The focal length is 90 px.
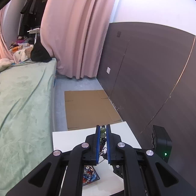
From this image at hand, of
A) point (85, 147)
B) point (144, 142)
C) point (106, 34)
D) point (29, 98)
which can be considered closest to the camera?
point (85, 147)

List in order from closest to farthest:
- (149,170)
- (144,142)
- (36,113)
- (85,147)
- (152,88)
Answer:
(149,170), (85,147), (36,113), (152,88), (144,142)

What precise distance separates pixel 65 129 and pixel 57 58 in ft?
3.836

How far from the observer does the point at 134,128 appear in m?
0.955

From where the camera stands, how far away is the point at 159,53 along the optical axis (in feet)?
1.967

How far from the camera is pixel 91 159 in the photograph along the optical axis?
0.212 feet

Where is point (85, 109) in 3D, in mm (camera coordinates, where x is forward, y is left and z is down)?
(1217, 174, 150)

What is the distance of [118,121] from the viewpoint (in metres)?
1.141

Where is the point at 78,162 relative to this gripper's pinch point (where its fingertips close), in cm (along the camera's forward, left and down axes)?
(-7.2, 2.3, 0.5)

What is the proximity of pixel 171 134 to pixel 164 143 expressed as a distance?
68.7cm

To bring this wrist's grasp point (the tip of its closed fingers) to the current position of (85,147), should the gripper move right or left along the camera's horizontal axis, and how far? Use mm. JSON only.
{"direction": "left", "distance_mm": 19}

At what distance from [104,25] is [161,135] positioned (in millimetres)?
1701

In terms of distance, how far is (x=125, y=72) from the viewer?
1072 millimetres

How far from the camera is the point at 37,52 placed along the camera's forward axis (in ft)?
3.562

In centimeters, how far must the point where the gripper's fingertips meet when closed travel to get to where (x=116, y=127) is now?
43.0

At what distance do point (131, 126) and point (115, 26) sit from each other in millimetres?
1511

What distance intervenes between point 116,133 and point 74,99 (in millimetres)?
966

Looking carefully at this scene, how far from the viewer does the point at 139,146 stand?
17.05 inches

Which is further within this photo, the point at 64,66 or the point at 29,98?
the point at 64,66

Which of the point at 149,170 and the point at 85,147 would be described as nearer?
the point at 149,170

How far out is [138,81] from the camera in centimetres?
88.9

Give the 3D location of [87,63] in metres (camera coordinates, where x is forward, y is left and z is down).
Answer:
(1.617, 0.200, -0.636)

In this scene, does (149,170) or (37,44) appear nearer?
(149,170)

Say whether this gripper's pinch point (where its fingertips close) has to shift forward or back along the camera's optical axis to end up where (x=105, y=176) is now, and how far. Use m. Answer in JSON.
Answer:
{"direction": "forward", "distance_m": 0.163}

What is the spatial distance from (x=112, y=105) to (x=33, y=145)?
118.3 centimetres

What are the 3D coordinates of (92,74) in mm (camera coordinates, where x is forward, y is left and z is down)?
(1821, 107, -477)

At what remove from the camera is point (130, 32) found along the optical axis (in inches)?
34.48
